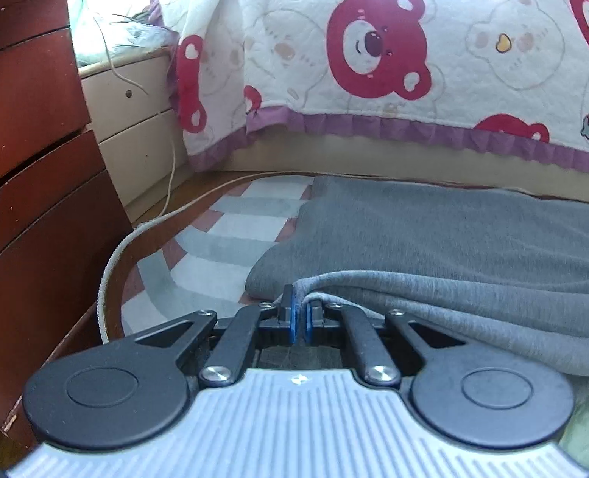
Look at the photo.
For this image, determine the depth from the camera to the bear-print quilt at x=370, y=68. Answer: 45.3 centimetres
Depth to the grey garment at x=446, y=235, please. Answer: 38.6 centimetres
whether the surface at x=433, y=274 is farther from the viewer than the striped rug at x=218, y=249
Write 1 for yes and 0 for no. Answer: 0
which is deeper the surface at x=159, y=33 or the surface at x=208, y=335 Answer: The surface at x=159, y=33
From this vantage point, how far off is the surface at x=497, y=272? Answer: 31.4 centimetres
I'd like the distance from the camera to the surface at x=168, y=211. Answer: 59.4 centimetres
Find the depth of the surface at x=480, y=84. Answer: 38.7 centimetres
